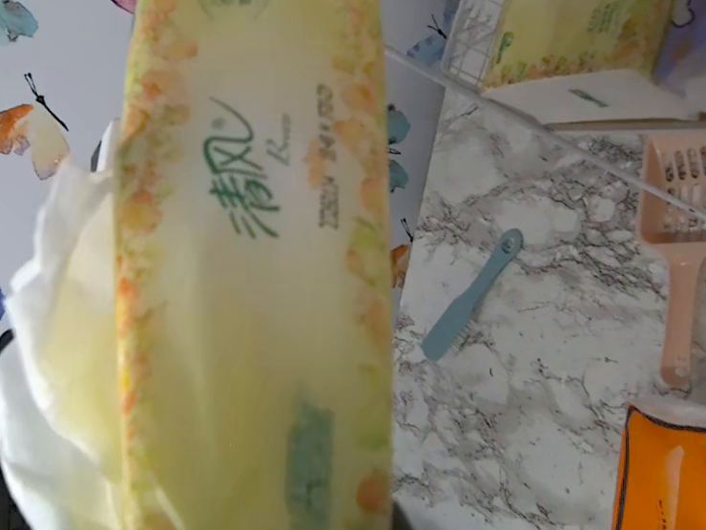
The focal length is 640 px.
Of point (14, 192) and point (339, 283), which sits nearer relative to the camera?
point (339, 283)

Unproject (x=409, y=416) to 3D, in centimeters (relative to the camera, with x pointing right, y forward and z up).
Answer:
(5.9, 80.3, -16.2)

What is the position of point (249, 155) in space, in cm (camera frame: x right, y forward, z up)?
(-1.4, 8.3, 1.4)

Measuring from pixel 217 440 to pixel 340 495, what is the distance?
15mm

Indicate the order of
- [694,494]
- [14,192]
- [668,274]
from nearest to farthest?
[694,494] < [668,274] < [14,192]

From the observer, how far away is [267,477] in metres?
0.078

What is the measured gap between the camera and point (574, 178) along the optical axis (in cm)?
67.5

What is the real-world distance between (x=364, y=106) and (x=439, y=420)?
2.292 ft

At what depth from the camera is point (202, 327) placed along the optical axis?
0.257 feet

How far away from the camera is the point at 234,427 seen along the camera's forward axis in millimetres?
78

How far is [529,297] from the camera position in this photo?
0.691 metres

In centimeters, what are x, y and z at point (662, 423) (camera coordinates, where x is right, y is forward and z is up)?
(19.2, 46.4, -9.1)

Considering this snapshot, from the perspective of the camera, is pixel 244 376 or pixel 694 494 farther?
pixel 694 494

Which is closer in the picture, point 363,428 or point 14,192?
point 363,428

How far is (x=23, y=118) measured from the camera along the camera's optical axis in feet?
2.297

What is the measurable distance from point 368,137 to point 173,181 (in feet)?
0.088

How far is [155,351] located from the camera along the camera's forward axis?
7.7 cm

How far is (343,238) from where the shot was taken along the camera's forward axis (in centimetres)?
8.4

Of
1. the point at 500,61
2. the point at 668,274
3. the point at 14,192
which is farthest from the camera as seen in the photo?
the point at 14,192

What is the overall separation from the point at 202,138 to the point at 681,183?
567mm

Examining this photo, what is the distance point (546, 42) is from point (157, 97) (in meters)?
0.251

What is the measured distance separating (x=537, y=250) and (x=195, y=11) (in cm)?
64.3

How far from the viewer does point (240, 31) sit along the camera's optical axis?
0.087 m
